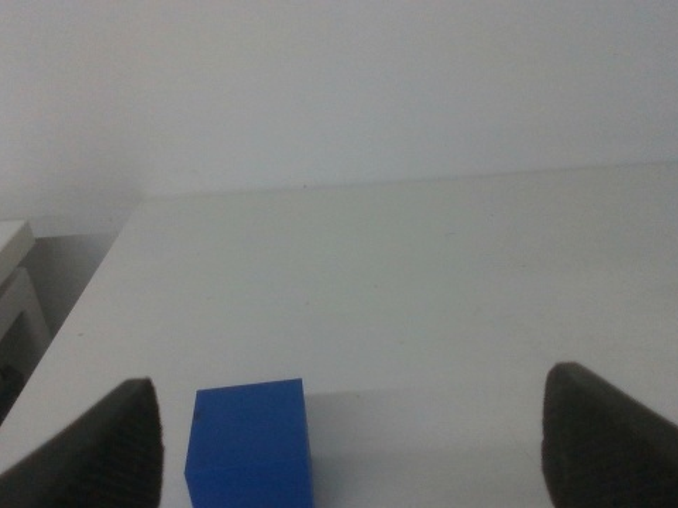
(1) For this image, is the camera closer to the point at (593, 347) or not, when compared with the blue cube located at (249, 445)? Yes or no?
Solution: No
(2) the point at (322, 284) vs the point at (20, 428), which is further away
Solution: The point at (322, 284)
(3) Of the point at (569, 472) and the point at (649, 113), which lies nearer to the camera?
Solution: The point at (569, 472)
(4) Say the depth of the point at (185, 249). Roughly is fine.
Solution: 57 cm
(5) What's the 3D distance the blue cube located at (249, 445) to the point at (322, 284)? Roughly is fine.
Solution: 23 cm
